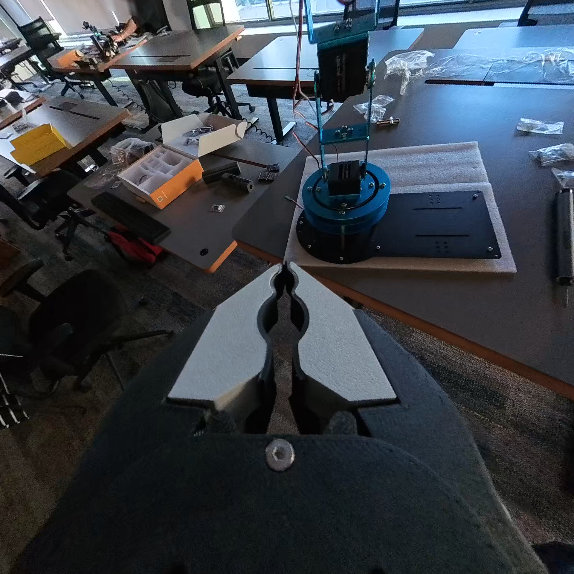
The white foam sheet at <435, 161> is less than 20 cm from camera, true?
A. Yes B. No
B
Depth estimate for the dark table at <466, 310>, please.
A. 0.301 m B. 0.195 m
A
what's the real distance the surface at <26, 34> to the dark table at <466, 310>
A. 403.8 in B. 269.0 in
B
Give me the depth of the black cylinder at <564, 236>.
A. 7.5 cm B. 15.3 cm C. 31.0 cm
C
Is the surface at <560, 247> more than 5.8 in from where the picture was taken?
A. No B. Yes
B
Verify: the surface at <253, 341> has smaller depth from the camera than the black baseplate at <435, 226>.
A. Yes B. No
A
